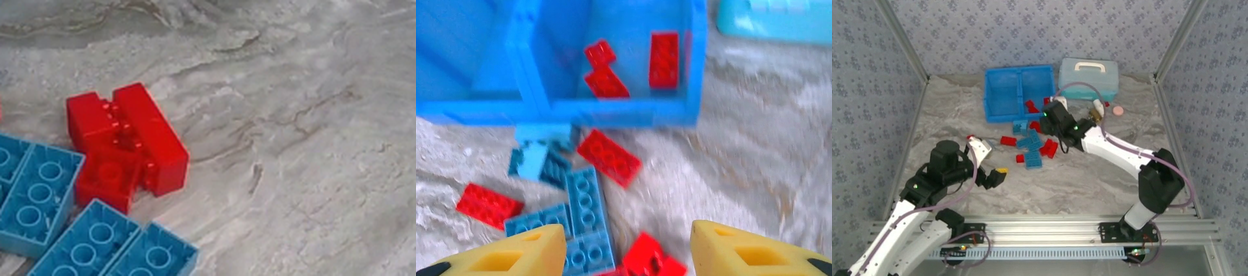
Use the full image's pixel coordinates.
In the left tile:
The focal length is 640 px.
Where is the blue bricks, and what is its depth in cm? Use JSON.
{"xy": [36, 194], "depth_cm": 36.2}
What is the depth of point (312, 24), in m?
0.472
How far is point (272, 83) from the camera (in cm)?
43.7
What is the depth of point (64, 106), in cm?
41.9
